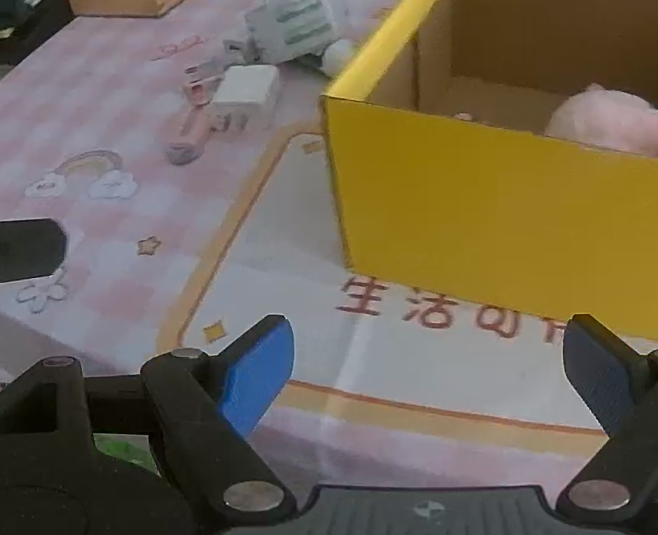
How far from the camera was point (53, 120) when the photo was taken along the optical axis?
48.0cm

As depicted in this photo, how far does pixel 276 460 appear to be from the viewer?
29.2 cm

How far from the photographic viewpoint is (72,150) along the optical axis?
17.59 inches

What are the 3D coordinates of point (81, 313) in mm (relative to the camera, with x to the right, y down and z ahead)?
(-153, 31, 339)

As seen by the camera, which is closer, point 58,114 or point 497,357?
point 497,357

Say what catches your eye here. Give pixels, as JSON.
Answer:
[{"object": "plush", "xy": [611, 131]}]

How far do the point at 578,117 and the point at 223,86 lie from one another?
0.27m

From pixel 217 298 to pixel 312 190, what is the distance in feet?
0.33

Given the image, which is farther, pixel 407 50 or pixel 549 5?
pixel 549 5

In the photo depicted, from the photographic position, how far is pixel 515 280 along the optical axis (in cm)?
28.2

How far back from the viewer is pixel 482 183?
24.1 centimetres

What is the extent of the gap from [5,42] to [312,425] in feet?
2.04

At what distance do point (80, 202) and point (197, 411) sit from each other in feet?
1.20

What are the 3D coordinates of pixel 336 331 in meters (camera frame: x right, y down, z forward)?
(0.003, 0.034, 0.312)

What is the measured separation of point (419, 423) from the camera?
0.892ft

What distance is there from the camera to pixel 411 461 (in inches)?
10.28

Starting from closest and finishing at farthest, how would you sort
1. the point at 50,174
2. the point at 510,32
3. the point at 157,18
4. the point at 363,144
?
the point at 363,144, the point at 510,32, the point at 50,174, the point at 157,18

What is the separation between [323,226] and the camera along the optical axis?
1.183 ft
